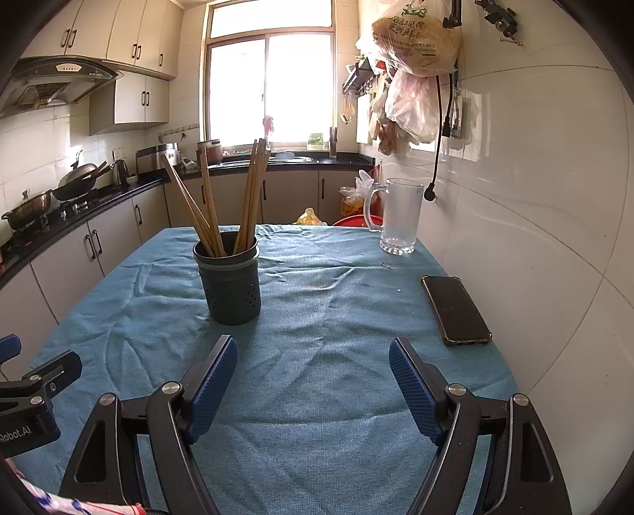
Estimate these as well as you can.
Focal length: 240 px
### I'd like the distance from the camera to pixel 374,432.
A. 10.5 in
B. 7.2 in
B

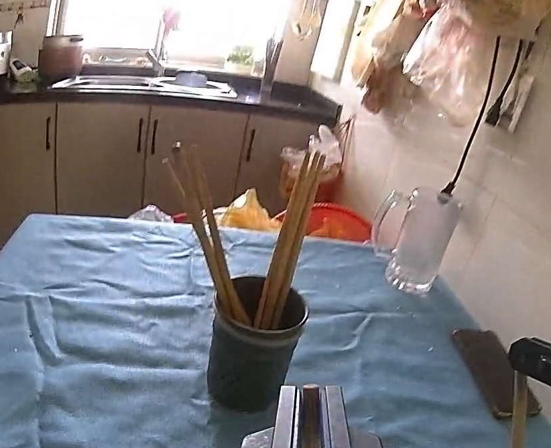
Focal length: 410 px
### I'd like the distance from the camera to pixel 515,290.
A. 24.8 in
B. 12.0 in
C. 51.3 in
A

